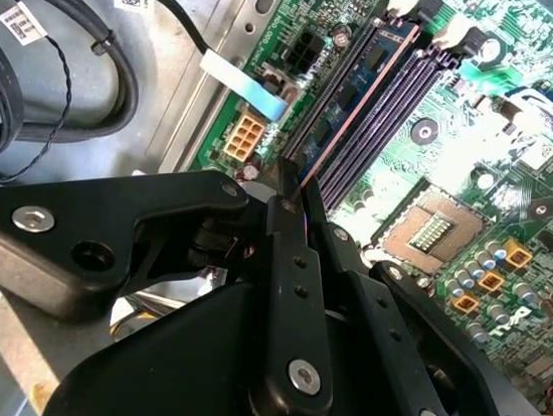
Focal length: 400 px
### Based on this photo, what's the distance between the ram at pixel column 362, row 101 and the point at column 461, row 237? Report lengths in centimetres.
Approx. 9.9 cm.

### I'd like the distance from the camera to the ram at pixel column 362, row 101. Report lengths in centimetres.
Approx. 14.1 cm.

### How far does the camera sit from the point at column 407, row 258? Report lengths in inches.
Approx. 8.1 in.

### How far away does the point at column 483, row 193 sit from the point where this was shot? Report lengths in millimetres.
Approx. 188 mm.

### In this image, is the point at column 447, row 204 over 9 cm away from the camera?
Yep.

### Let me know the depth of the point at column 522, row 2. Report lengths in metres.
Approx. 0.147 m.

